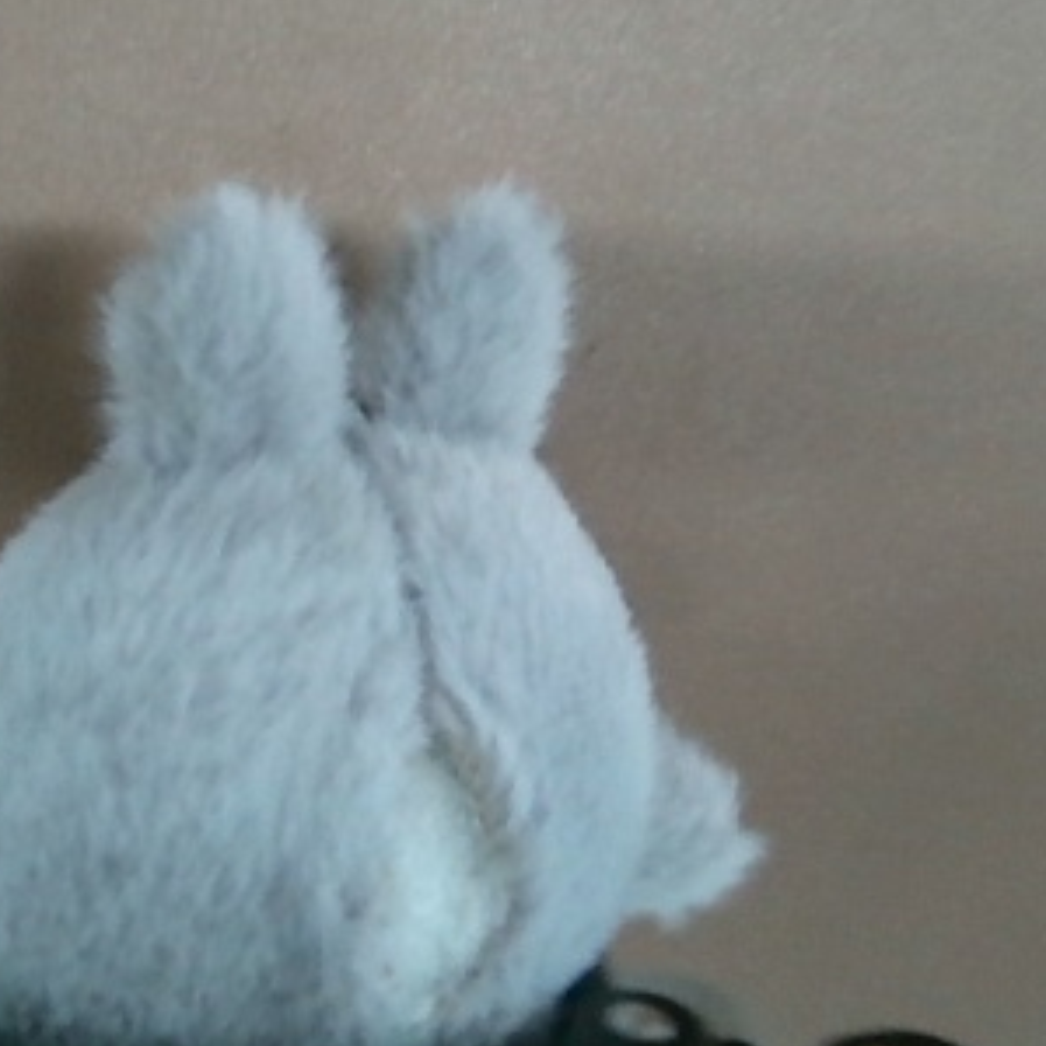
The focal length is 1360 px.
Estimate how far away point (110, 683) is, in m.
0.118
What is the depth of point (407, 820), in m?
0.117
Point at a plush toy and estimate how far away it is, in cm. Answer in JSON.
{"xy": [264, 813], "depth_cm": 11.5}
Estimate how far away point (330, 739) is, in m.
0.117
